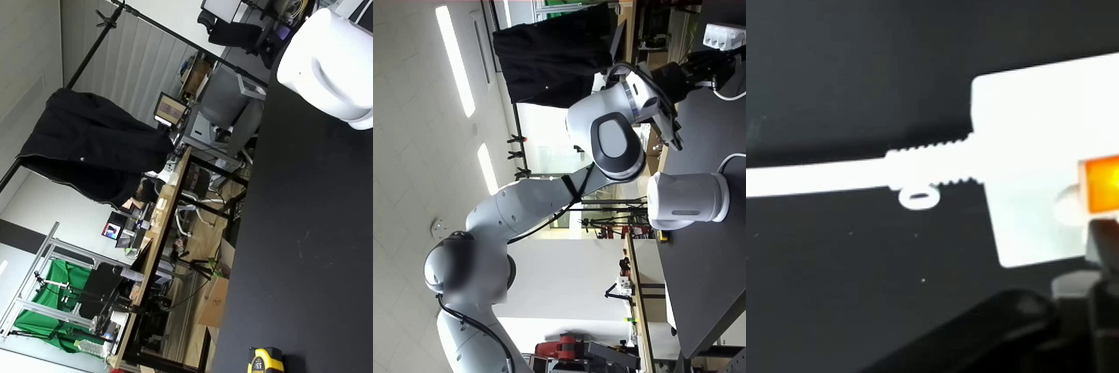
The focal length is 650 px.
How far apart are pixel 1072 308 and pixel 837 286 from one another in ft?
0.495

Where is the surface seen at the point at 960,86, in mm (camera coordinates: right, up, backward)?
(9, 31, -205)

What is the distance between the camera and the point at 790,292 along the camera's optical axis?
266 millimetres

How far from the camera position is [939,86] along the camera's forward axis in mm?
205

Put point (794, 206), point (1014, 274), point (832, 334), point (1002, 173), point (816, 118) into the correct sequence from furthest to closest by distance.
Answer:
point (832, 334), point (1014, 274), point (794, 206), point (816, 118), point (1002, 173)

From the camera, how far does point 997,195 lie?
0.187 m

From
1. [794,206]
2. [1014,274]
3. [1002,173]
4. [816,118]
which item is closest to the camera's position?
[1002,173]

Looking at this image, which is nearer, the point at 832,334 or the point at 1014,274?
the point at 1014,274

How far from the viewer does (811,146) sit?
0.220 meters

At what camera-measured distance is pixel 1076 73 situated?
19.4 centimetres

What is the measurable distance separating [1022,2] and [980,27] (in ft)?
0.047

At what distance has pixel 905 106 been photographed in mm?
209

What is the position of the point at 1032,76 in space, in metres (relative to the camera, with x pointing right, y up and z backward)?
(0.031, 0.034, -0.197)

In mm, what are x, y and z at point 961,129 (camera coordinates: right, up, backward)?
(10, 19, -215)

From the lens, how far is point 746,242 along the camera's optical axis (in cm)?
24.8

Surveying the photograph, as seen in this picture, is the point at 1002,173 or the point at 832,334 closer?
the point at 1002,173

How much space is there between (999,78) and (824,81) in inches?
2.12

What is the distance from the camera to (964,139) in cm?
21.7

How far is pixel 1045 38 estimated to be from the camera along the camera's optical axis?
0.637 feet

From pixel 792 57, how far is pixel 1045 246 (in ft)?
0.313

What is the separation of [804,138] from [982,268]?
0.290ft

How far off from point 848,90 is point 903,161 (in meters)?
0.028

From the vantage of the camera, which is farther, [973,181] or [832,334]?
[832,334]
